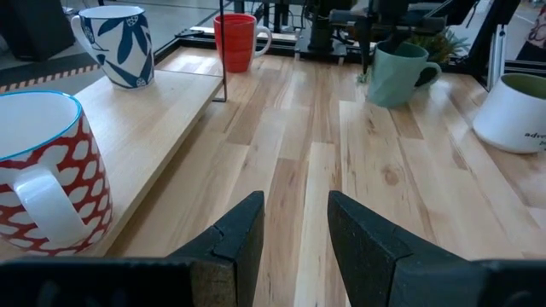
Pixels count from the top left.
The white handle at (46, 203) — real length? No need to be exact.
5 cm
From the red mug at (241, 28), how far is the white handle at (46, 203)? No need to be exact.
48 cm
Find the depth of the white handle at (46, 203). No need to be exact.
14 cm
